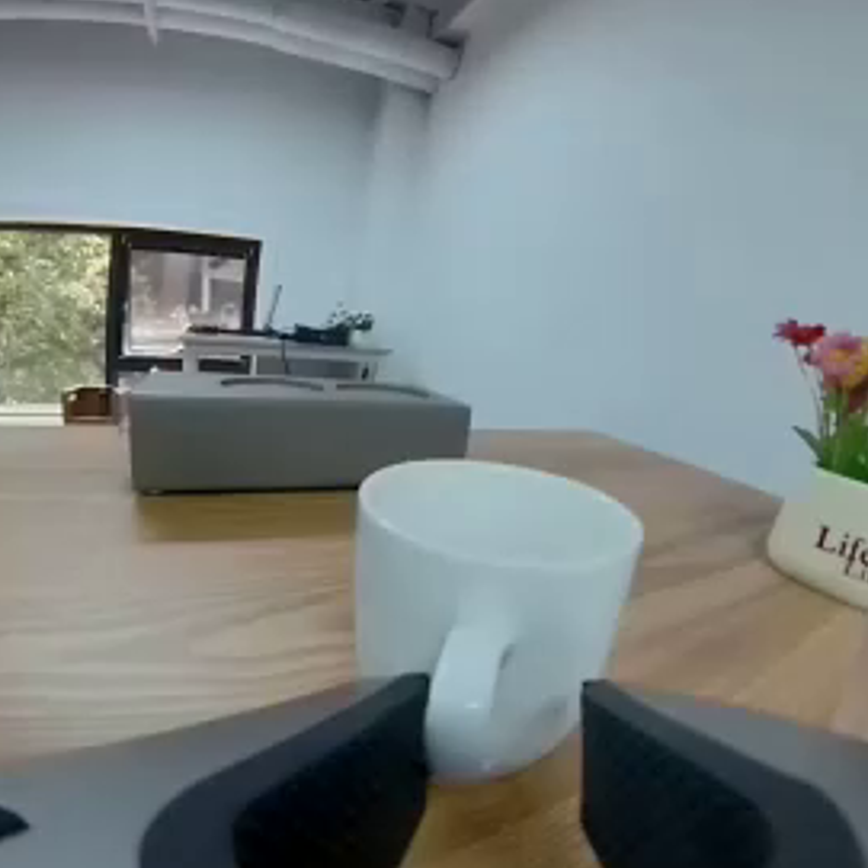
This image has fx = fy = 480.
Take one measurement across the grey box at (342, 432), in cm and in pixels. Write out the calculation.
Real span ≈ 23.8 cm
Edge pixels: (129, 432), (466, 432)
Apparent span = 466 − 129 = 337 px
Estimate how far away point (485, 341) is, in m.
2.017
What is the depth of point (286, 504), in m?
0.306
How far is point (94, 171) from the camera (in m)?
2.216
